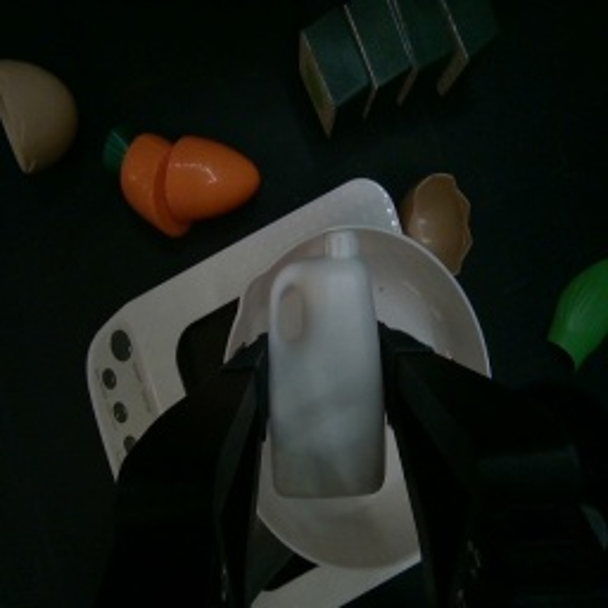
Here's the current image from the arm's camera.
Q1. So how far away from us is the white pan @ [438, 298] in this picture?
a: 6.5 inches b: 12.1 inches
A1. a

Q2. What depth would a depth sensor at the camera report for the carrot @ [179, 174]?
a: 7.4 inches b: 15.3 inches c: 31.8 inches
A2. a

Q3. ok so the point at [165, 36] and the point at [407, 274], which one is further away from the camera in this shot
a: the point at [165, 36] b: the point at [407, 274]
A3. a

